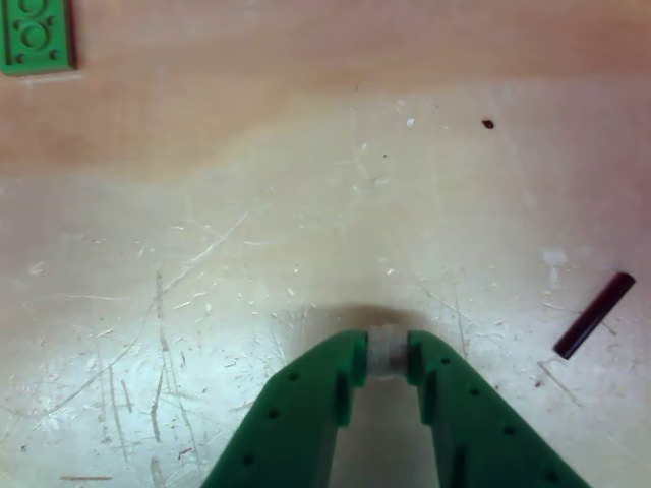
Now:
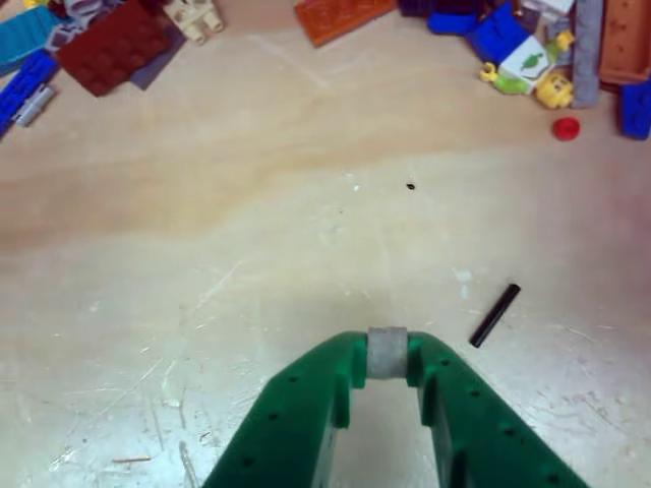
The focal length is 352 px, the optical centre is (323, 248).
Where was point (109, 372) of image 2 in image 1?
[56, 360]
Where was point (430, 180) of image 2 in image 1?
[516, 116]
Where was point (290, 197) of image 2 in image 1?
[315, 131]
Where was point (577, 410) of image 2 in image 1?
out of view
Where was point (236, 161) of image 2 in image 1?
[240, 73]
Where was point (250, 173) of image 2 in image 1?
[260, 92]
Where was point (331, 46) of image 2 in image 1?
out of view
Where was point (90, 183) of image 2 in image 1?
[34, 97]
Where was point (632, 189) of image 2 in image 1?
out of view
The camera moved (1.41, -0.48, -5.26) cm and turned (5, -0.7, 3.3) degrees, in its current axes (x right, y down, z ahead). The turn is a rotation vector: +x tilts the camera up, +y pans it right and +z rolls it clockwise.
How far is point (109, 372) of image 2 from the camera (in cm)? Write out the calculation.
In image 1: (56, 360)
Lens distortion: small
Corrected for the turn = (56, 360) rotated by (-5, 0.7, -3.3) degrees = (62, 409)
Parallax in x = 62 - 109 = -47 px
Pixels from centre = 62 - 323 = -261 px
Depth = (focal length · move right - pixels from centre · move ahead) / parallax = (352 · 1.41 - (-261) · (-5.26)) / (-47) = (496.32 - 1372.86) / (-47) = -876.54 / (-47) = 18.6 cm
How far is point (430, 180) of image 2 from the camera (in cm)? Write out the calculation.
In image 1: (516, 116)
Lens distortion: small
Corrected for the turn = (516, 116) rotated by (-5, 0.7, -3.3) degrees = (509, 139)
Parallax in x = 509 - 430 = 79 px
Pixels from centre = 509 - 323 = 186 px
Depth = (focal length · move right - pixels from centre · move ahead) / parallax = (352 · 1.41 - 186 · (-5.26)) / 79 = (496.32 - (-978.36)) / 79 = 1474.68 / 79 = 18.7 cm
